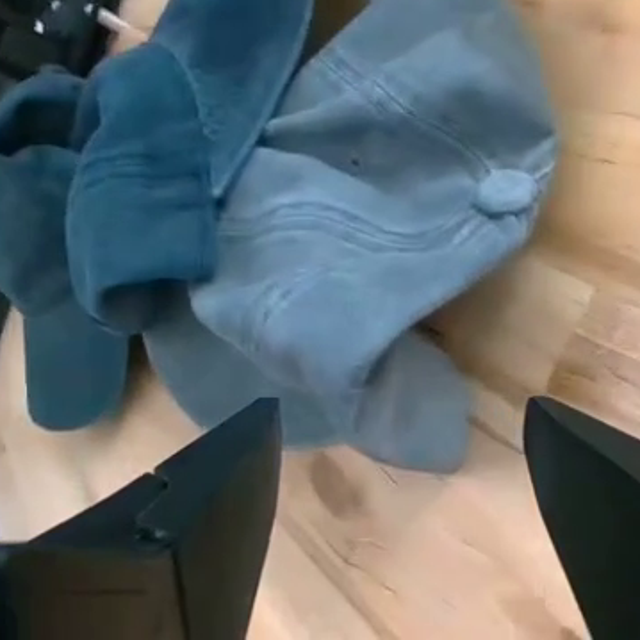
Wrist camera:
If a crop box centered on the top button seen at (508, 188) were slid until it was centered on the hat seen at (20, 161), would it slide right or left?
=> Left
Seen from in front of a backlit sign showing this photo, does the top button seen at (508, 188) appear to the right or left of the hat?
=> Right
